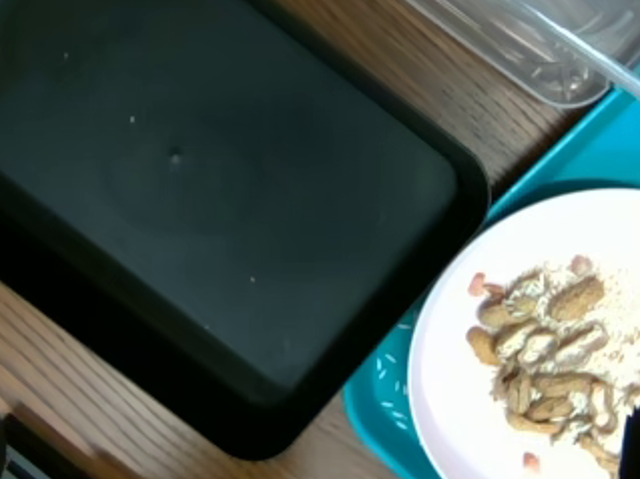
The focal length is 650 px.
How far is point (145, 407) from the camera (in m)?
0.363
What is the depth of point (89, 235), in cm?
34.6
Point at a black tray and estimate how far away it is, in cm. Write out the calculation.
Position in the image: (105, 115)
Edges: (30, 301), (265, 1)
Size in pixels = √((265 − 30)² + (301 − 1)²) = 381 px
Actual size ≈ 19.3 cm
Depth = focal length × actual size / size in pixels = 650 × 19.3 / 381 = 32.9 cm
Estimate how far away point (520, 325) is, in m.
0.316
